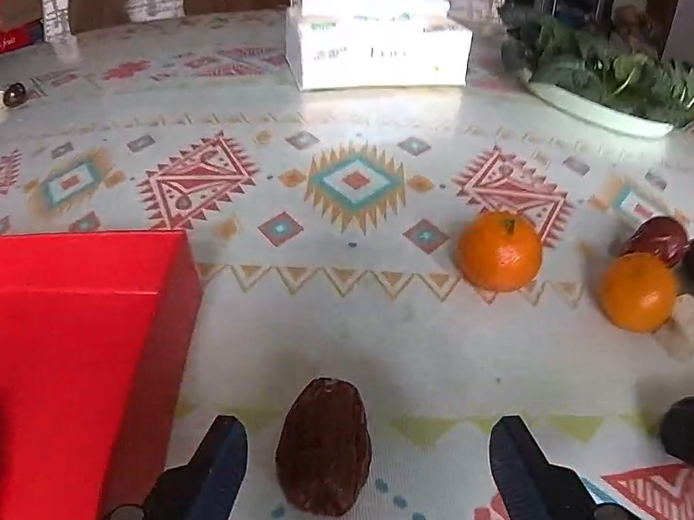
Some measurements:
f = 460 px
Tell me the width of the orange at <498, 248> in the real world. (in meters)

about 0.036m

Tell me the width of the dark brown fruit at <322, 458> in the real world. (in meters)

about 0.027m

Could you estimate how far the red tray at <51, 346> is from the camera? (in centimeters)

about 16.3cm

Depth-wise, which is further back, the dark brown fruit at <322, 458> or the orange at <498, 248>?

the orange

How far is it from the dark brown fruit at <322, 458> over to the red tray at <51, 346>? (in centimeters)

about 13.0cm

